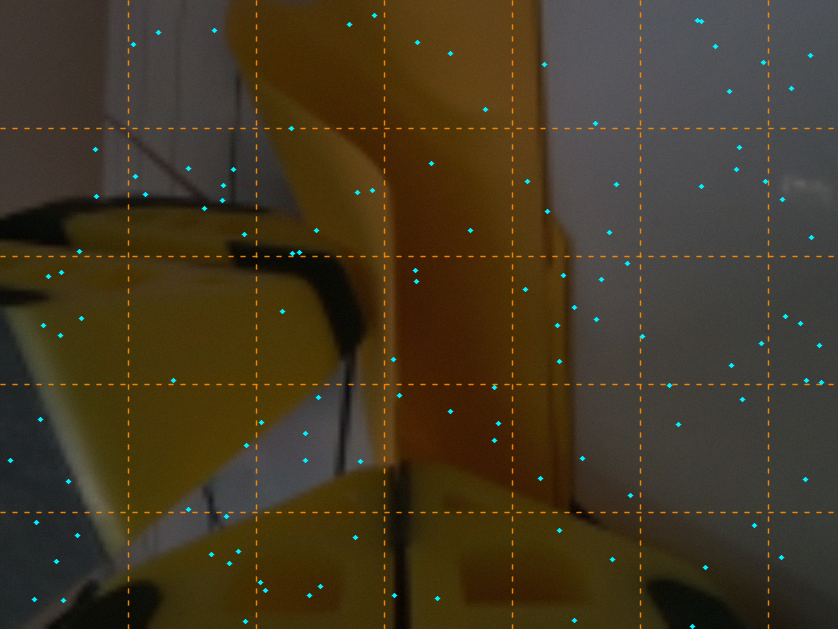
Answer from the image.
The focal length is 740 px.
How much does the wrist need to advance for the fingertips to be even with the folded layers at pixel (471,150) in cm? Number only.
3.0
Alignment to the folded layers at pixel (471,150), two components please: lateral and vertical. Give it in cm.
right 1.0 / up 3.7
